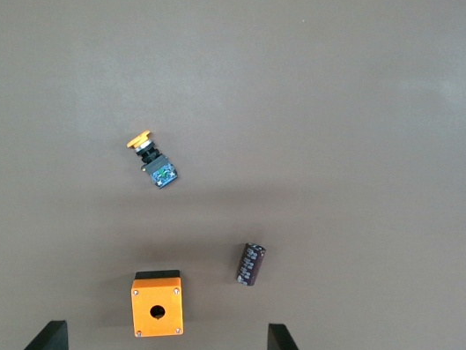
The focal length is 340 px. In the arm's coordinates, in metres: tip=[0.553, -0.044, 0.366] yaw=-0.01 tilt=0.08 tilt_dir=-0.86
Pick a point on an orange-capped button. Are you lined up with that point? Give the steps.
Orange-capped button: pixel (152, 161)
Spot straight below the gripper: (171, 205)
Offset right in the picture ≈ -0.026 m
Offset up in the picture ≈ 0.068 m
Picture right, in the arm's axes = (cos(yaw), sin(yaw)) = (cos(-0.01), sin(-0.01)) = (1.000, -0.010)
Picture up, in the arm's axes = (-sin(yaw), cos(yaw)) = (0.010, 1.000)
Move = offset right × picture right + offset up × picture up = -0.026 × (1.000, -0.010) + 0.068 × (0.010, 1.000) = (-0.025, 0.068) m
Target = tip + move = (0.553, -0.044) + (-0.025, 0.068) = (0.528, 0.024) m
Length of the move = √((-0.025)² + 0.068²) = 0.072 m
Lined up (within 0.02 m)? 0.072 ≥ 0.02, so no
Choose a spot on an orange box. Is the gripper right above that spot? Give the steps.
Orange box: pixel (156, 306)
Spot straight below the gripper: (171, 205)
Offset right in the picture ≈ -0.027 m
Offset up in the picture ≈ -0.148 m
Picture right, in the arm's axes = (cos(yaw), sin(yaw)) = (cos(-0.01), sin(-0.01)) = (1.000, -0.010)
Picture up, in the arm's axes = (-sin(yaw), cos(yaw)) = (0.010, 1.000)
Move = offset right × picture right + offset up × picture up = -0.027 × (1.000, -0.010) + (-0.148) × (0.010, 1.000) = (-0.028, -0.148) m
Target = tip + move = (0.553, -0.044) + (-0.028, -0.148) = (0.525, -0.192) m
Length of the move = √((-0.028)² + (-0.148)²) = 0.151 m
Lined up (within 0.02 m)? 0.151 ≥ 0.02, so no
